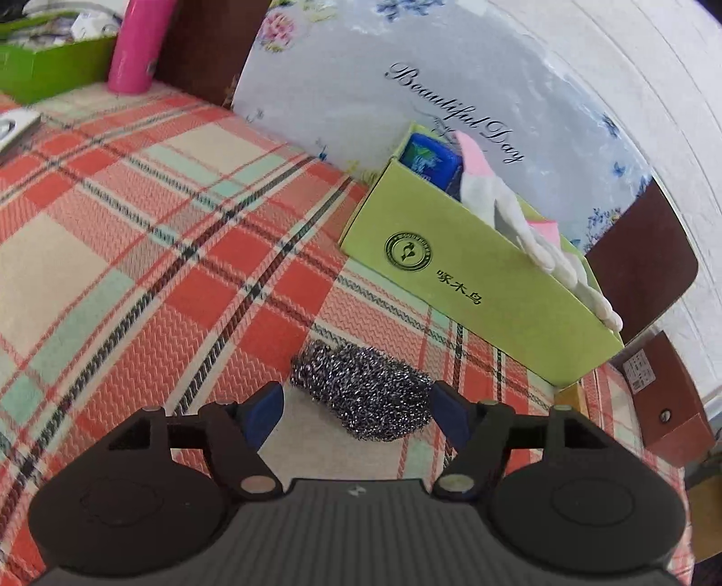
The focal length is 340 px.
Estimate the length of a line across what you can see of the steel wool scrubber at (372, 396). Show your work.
Real span ≈ 8.0 cm
Edge pixels: (292, 360), (429, 422)
Span in the image = √((429 − 292)² + (422 − 360)²) = 150 px
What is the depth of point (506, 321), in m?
0.264
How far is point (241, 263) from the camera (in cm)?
20.8
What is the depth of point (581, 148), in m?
0.280
